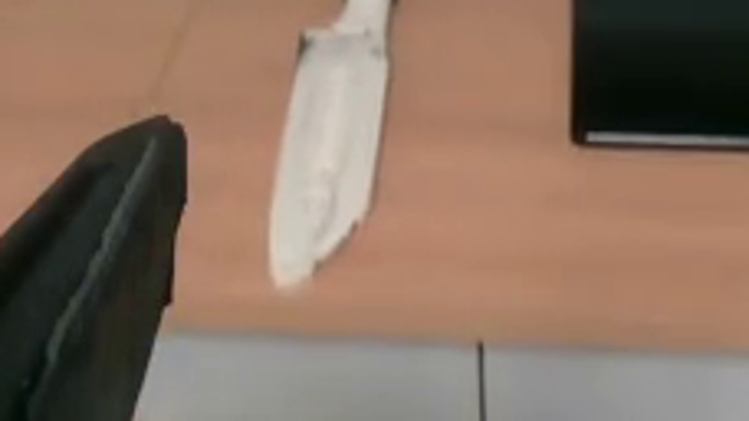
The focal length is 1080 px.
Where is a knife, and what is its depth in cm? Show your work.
Location: (346, 60)
Edges: (293, 89), (384, 103)
Span in the image = √((384 − 293)² + (103 − 89)²) = 92 px
True span ≈ 4.0 cm
Depth = focal length × true span ÷ span in the image = 1080 × 4.0 ÷ 92 = 47.0 cm
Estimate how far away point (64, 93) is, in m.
0.483
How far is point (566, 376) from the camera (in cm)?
39.5
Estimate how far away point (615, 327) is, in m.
0.385
